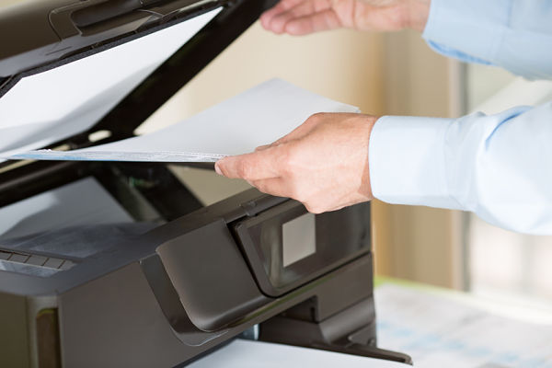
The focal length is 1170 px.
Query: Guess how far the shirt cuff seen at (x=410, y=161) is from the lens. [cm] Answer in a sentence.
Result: From the viewpoint of this photo, the shirt cuff seen at (x=410, y=161) is 103.8 cm away.
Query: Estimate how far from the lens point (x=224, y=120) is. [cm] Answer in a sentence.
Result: The depth of point (x=224, y=120) is 117.2 cm.
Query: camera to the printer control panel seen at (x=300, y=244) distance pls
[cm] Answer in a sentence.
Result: From where the picture was taken, the printer control panel seen at (x=300, y=244) is about 114.1 cm away.
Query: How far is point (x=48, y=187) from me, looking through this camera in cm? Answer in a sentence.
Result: Measured from the camera, point (x=48, y=187) is 125.7 cm away.
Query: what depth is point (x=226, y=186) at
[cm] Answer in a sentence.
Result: Point (x=226, y=186) is at a depth of 120.5 cm.
